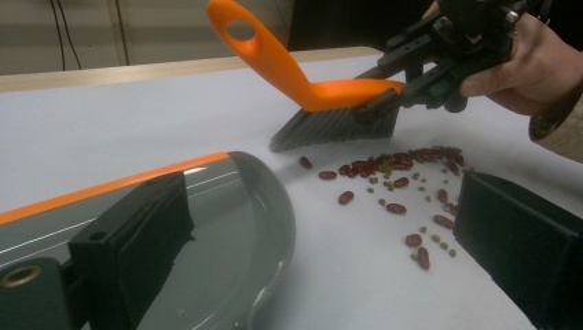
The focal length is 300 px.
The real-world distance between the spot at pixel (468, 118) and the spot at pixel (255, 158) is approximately 13.3 in.
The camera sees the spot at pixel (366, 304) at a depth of 6.9 in.
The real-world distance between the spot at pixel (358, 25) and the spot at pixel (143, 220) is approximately 56.4 in.
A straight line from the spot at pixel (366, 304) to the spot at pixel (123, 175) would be 7.6 in long.
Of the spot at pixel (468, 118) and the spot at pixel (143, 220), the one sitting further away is the spot at pixel (468, 118).
